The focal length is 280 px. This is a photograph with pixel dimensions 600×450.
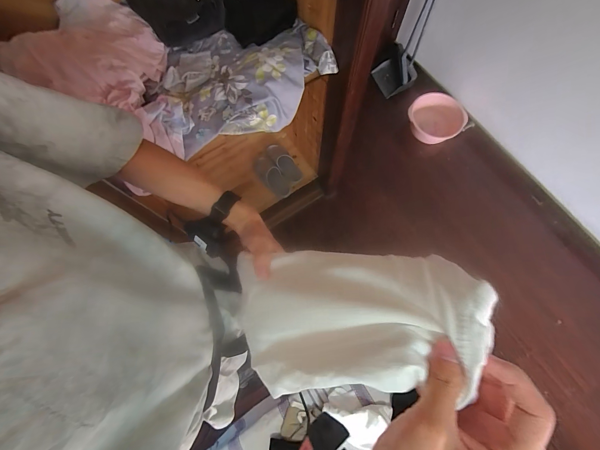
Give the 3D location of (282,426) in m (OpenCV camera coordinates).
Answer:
(-0.060, 0.683, 0.946)

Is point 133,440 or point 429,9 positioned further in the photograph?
point 429,9

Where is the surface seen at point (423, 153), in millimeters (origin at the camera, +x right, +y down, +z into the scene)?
(773, -448, 1744)

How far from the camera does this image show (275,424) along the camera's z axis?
0.954m

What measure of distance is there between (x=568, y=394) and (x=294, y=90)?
1745 mm

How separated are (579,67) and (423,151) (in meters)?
0.812

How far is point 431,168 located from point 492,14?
0.819 m

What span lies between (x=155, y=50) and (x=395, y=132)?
1.420 meters

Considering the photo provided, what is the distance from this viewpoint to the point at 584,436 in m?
1.310

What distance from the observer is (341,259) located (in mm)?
315

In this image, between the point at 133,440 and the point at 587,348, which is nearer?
the point at 133,440

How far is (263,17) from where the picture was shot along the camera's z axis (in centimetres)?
80.9

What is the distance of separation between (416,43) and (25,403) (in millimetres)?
2085

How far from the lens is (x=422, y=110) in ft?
5.404

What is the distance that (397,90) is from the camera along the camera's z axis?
5.511 feet

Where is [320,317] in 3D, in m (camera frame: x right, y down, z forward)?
(0.019, 0.087, 0.264)

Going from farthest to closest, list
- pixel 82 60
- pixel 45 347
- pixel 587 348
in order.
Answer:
pixel 587 348 → pixel 82 60 → pixel 45 347

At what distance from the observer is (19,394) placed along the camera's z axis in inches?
7.28

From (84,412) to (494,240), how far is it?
1.754m

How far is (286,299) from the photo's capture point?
29.7cm

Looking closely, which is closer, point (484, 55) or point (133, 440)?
point (133, 440)

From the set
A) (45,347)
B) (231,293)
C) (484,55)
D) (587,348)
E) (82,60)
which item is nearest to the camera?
(45,347)

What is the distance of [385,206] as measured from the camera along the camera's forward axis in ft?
5.714
